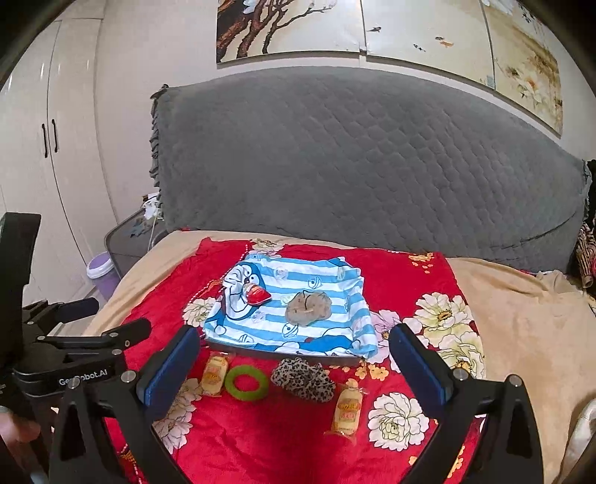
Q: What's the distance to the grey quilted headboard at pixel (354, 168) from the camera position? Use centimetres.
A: Its depth is about 65.4 cm.
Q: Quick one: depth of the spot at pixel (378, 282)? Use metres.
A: Close to 0.559 m.
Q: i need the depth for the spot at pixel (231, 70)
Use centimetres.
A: It's about 69.5 cm away.
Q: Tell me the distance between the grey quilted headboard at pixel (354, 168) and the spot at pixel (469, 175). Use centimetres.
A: Just about 40.9 cm.
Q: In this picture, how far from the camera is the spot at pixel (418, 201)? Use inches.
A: 25.7 in.
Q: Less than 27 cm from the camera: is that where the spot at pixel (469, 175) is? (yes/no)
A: no
